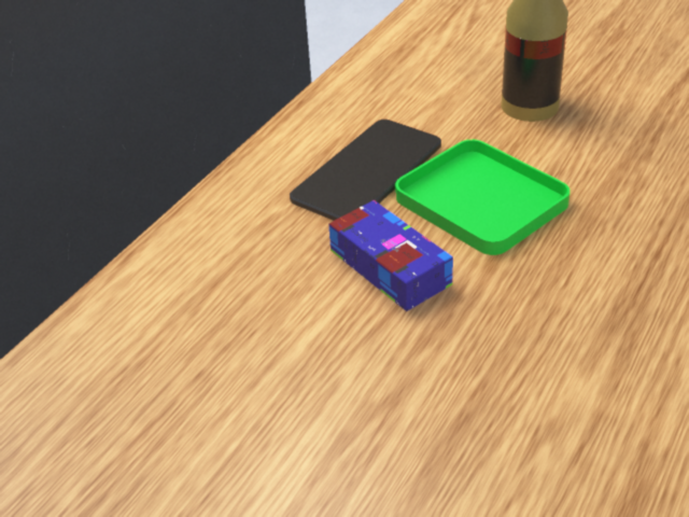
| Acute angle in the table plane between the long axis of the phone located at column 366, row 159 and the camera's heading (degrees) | 38 |
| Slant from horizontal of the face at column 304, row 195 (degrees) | 2 |
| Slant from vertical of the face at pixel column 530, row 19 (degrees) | 28 |
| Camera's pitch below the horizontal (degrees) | 40 |
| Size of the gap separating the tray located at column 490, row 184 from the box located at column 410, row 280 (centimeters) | 4 |
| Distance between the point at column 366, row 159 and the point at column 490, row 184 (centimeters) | 12 |
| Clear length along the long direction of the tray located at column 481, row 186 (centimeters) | 12 |
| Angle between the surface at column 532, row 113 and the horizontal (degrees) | 90 |
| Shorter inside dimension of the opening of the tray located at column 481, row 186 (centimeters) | 11 |
